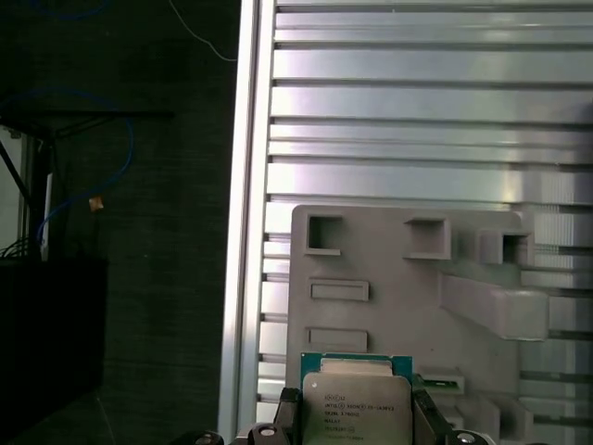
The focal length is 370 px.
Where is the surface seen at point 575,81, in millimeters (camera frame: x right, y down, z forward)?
(270, -141, 350)

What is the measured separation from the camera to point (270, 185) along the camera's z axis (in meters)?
0.369

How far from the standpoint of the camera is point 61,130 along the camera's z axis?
3.981 ft

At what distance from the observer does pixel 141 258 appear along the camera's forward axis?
119.6 cm

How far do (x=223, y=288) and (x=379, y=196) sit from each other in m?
0.896

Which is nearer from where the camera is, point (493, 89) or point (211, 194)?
point (493, 89)

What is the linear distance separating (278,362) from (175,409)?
97.6 centimetres

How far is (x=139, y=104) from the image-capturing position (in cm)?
122.7

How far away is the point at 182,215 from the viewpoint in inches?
47.01

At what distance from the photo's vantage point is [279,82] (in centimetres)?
37.6

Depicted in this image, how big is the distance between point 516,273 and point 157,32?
1.326 metres

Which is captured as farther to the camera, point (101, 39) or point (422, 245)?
point (101, 39)

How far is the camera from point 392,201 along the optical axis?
14.17 inches

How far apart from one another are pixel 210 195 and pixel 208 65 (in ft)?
1.432

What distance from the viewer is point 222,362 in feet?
1.189

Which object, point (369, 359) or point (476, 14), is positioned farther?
point (476, 14)

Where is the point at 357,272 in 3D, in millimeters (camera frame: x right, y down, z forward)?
(58, 43, 351)
